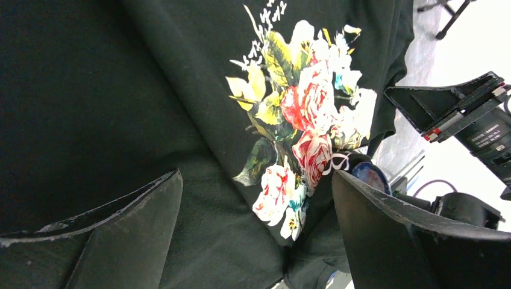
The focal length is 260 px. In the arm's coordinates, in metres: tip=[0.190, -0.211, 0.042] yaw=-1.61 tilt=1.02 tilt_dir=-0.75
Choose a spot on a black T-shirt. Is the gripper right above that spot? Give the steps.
Black T-shirt: pixel (224, 90)
Going straight down, the gripper lands at: (223, 168)
Error right in the picture ~ 0.005 m
Error up in the picture ~ 0.050 m
Picture right, in the arm's axes = (cos(yaw), sin(yaw)) = (cos(-1.61), sin(-1.61)) = (-0.039, -0.999)
Picture up, in the arm's axes = (-sin(yaw), cos(yaw)) = (0.999, -0.039)
Move = error right * picture right + error up * picture up = 0.005 * (-0.039, -0.999) + 0.050 * (0.999, -0.039) = (0.050, -0.007) m
Target = tip + move = (0.190, -0.211) + (0.050, -0.007) = (0.240, -0.218) m
Distance to move = sqrt(0.050**2 + (-0.007)**2) = 0.050 m
Lined up (within 0.02 m)? 0.050 >= 0.02, so no
